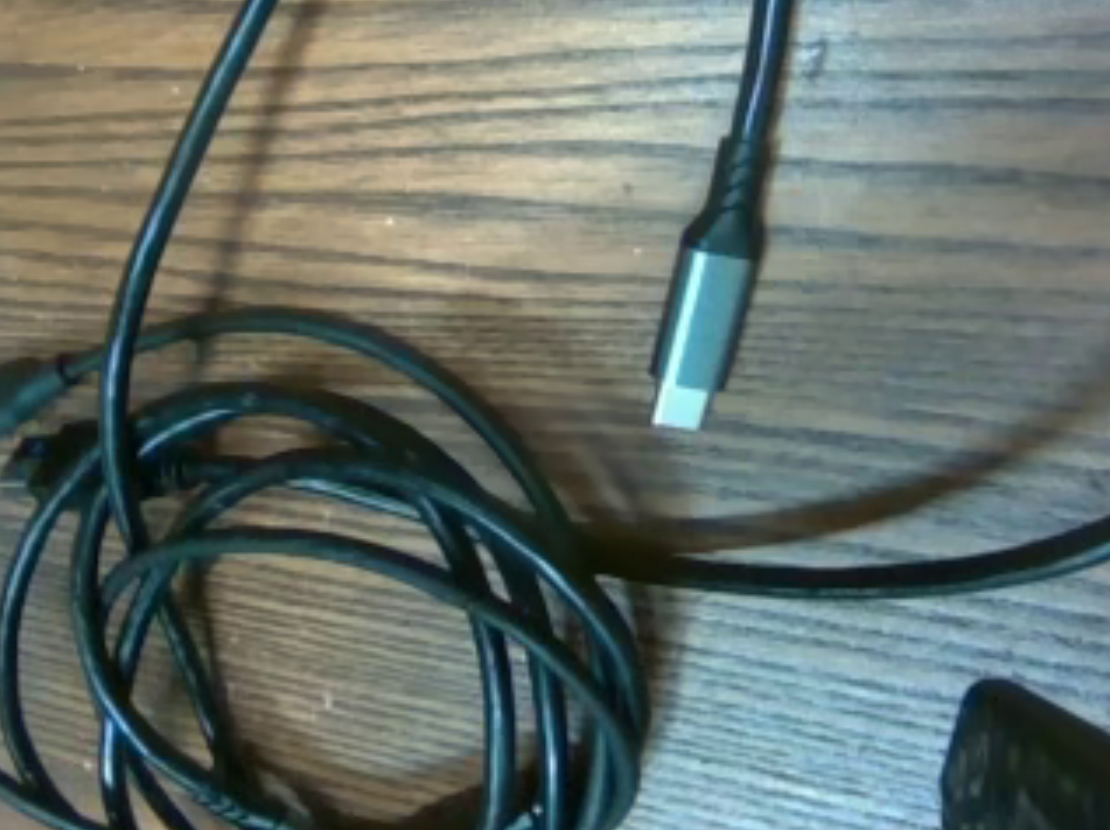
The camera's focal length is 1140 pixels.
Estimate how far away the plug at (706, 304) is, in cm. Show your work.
Actual span ≈ 4.2 cm
Opposite edges: (676, 429), (747, 144)
Span in the image = √((747 - 676)² + (429 - 144)²) = 294 px
Depth = focal length · actual span / span in the image = 1140 · 4.2 / 294 = 16.3 cm
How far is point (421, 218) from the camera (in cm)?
18.4
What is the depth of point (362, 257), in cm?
19.0
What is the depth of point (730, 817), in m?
0.181
